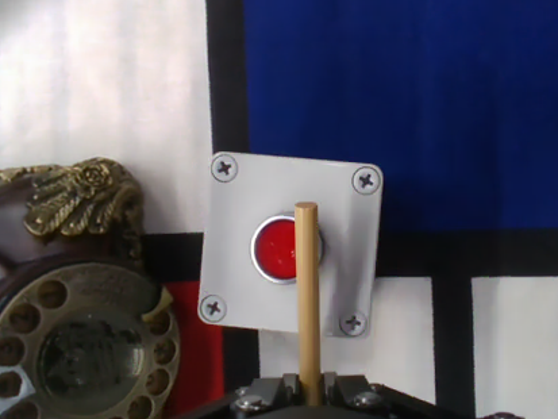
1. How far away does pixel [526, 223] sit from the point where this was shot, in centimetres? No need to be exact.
approx. 32 centimeters
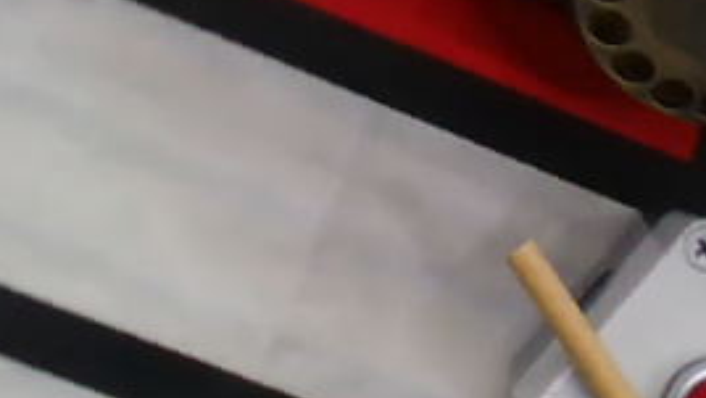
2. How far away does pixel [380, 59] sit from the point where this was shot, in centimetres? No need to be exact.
approx. 38 centimeters
